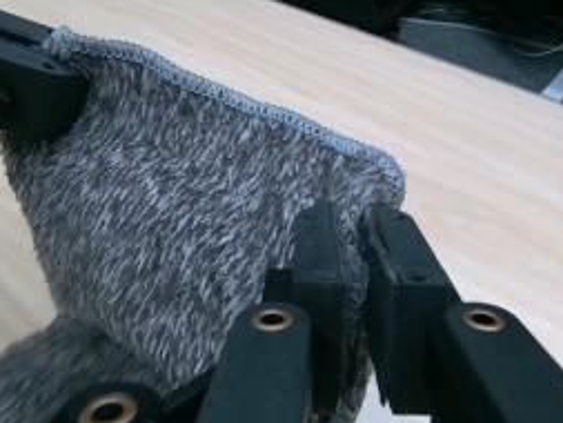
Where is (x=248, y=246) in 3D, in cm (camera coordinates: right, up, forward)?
(-0.7, -0.7, 10.1)

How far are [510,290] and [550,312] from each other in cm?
2.1

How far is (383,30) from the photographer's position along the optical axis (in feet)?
5.827

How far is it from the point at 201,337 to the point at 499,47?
1993mm

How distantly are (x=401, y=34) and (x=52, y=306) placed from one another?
1.851 metres

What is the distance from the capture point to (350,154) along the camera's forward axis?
102 mm

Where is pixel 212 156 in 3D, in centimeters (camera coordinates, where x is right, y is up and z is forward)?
(-1.6, 1.3, 11.4)

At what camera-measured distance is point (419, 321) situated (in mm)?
71

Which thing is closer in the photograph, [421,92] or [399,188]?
[399,188]

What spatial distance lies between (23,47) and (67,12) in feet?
1.161

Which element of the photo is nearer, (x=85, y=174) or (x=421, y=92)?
(x=85, y=174)

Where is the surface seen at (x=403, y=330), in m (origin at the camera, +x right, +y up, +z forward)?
(0.018, -0.018, 0.072)

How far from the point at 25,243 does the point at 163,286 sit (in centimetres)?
17.7

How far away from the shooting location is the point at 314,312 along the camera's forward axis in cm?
7.2

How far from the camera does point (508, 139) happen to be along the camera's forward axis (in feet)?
1.067

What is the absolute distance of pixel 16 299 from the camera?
22.7 cm

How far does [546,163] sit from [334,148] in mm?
263

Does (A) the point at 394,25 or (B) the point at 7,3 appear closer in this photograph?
(B) the point at 7,3

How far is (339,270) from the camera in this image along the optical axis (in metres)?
0.074

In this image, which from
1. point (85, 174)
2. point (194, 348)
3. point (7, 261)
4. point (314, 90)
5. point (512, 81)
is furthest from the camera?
point (512, 81)

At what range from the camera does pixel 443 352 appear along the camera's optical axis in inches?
2.55

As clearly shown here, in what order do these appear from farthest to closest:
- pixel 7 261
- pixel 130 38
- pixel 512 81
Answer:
pixel 512 81
pixel 130 38
pixel 7 261

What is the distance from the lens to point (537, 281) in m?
0.241
